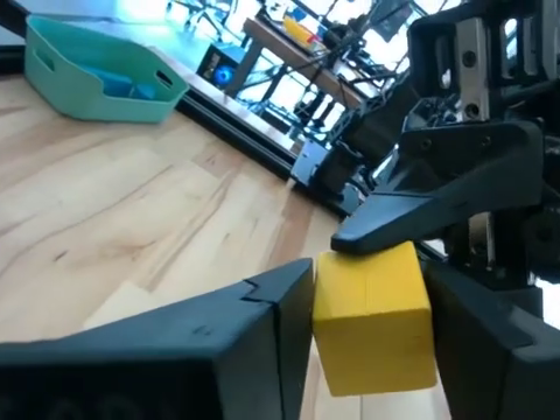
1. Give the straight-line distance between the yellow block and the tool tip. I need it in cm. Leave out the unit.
2.0
